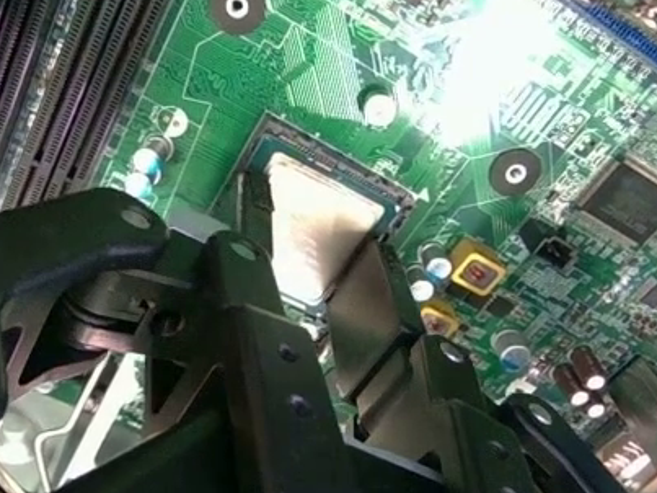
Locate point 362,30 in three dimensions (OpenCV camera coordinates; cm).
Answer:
(0.7, -4.6, 14.3)

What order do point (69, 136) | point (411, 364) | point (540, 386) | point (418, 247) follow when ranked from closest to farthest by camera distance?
1. point (411, 364)
2. point (69, 136)
3. point (418, 247)
4. point (540, 386)

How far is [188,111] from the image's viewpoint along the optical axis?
0.149m

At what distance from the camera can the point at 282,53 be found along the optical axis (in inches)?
5.66

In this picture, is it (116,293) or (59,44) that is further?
(59,44)

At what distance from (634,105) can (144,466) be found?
0.447 ft

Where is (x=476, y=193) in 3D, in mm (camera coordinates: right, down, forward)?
(36, -13, 163)

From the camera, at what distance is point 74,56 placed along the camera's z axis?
0.452ft

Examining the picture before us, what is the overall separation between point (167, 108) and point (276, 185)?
3.1cm

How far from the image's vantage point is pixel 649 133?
158 mm

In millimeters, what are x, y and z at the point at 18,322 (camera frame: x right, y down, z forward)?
(-41, 10, 82)

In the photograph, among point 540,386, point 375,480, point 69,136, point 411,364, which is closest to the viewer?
point 375,480

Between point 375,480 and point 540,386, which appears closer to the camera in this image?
point 375,480

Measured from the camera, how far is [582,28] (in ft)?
0.479

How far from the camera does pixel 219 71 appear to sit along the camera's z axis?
0.145m

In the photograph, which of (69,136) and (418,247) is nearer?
(69,136)

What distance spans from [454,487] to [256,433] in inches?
1.28

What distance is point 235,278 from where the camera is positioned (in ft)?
0.338

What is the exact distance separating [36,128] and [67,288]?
6.3 centimetres

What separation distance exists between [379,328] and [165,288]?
0.162 ft

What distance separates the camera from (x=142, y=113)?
0.148m

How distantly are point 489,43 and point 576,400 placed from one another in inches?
3.89

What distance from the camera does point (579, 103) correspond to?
6.06 inches
